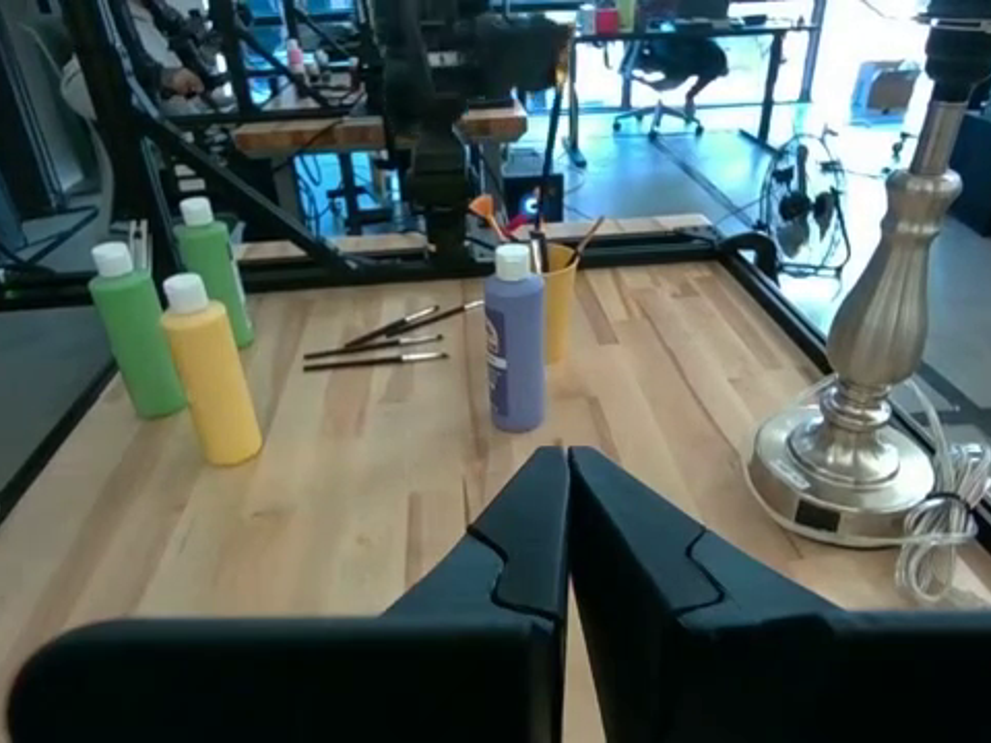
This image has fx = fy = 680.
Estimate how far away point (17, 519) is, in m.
0.521
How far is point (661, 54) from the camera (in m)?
3.606
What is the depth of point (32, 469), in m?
0.571
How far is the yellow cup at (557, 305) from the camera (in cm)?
69.8
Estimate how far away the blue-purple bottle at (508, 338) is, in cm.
57.1
